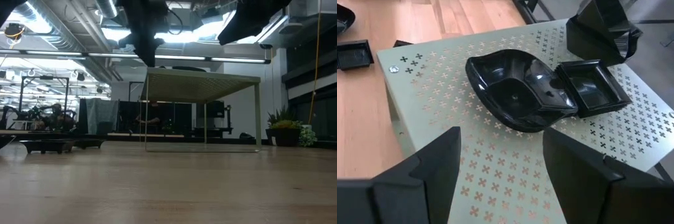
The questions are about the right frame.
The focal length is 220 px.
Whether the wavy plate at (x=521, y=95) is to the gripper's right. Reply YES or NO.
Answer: YES.
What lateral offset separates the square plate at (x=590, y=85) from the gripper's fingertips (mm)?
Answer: Right by 113 millimetres.
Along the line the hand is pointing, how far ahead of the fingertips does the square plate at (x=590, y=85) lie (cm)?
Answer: 13.7 centimetres.
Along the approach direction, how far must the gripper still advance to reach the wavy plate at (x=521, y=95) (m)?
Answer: 0.094 metres.
